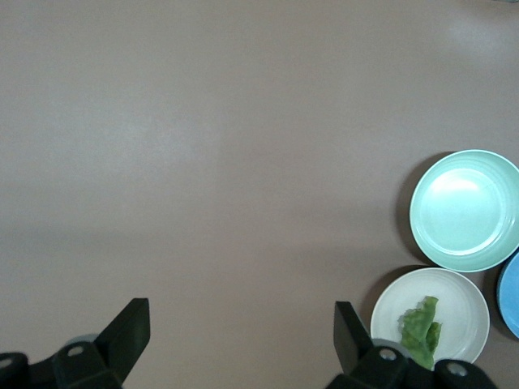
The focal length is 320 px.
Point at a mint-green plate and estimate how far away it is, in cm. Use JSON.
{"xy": [464, 212], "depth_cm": 51.6}
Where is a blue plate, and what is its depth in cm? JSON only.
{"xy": [507, 300], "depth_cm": 52.2}
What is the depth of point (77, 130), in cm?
49.8
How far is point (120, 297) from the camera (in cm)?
52.2
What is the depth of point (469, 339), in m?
0.53
